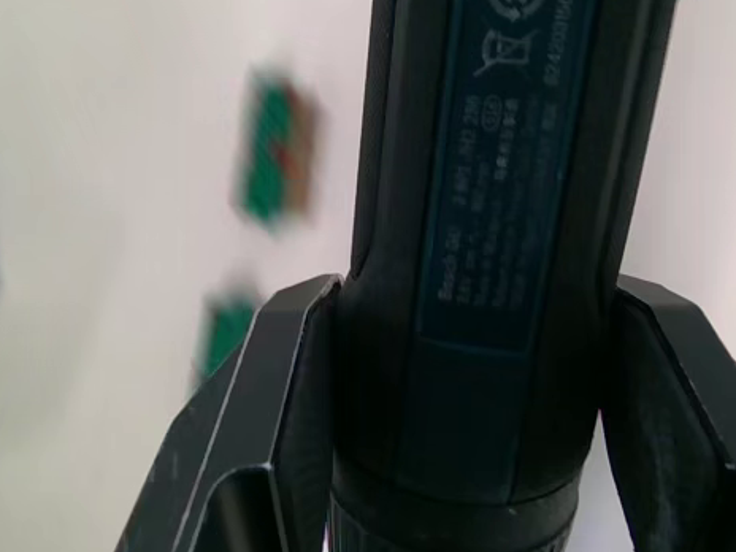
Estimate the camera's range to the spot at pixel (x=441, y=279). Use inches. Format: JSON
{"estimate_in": 2.8}
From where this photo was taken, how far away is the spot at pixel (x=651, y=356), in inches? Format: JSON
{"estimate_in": 2.7}
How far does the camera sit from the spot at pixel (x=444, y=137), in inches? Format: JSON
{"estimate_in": 2.6}
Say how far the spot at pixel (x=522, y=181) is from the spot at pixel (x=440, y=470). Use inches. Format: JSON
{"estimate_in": 1.5}
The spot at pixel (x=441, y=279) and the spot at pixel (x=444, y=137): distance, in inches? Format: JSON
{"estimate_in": 0.6}
